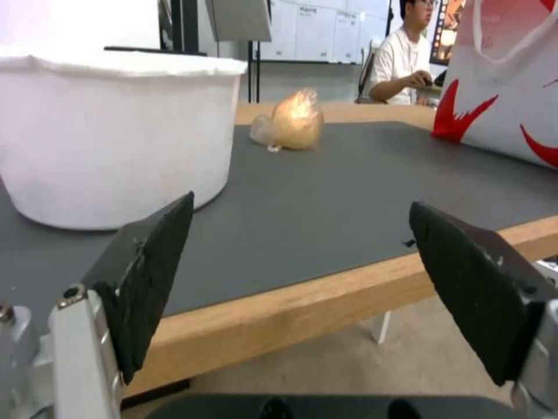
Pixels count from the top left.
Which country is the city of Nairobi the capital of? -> Nairobi is the capital of Kenya.
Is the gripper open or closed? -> Open
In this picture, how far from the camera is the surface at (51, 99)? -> 16.7 cm
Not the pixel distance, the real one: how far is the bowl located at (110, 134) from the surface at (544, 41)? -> 51.6 cm
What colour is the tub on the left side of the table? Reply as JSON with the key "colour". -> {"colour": "white"}
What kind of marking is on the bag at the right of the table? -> Red printed shapes
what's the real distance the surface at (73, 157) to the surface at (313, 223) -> 18.3 cm
